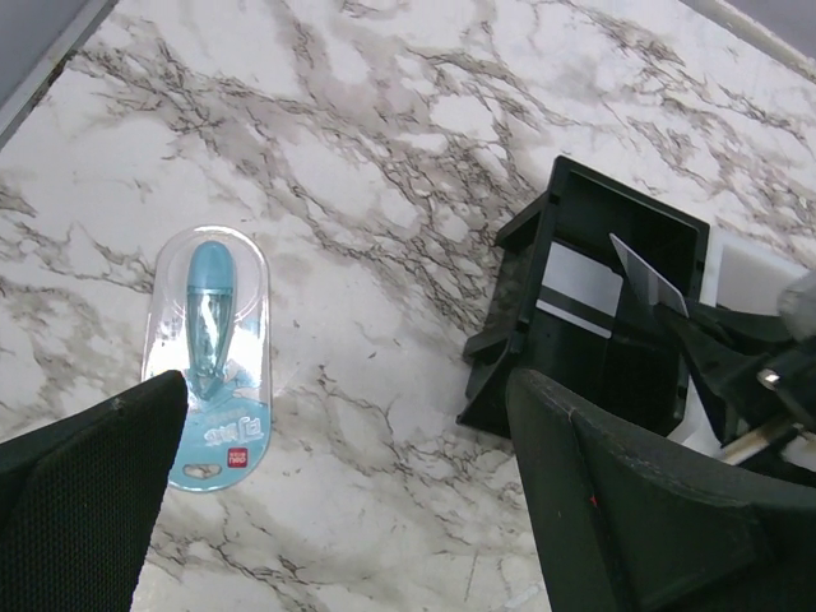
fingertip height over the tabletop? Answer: 216 mm.
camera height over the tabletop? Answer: 363 mm.
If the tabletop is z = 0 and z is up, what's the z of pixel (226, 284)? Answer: 17 mm.
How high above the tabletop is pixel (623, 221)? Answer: 53 mm.
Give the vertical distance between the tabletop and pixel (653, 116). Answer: 0 mm.
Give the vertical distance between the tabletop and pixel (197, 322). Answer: 16 mm.
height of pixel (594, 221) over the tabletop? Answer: 40 mm.
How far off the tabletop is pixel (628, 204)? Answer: 71 mm.
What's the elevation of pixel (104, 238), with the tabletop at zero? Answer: 0 mm.
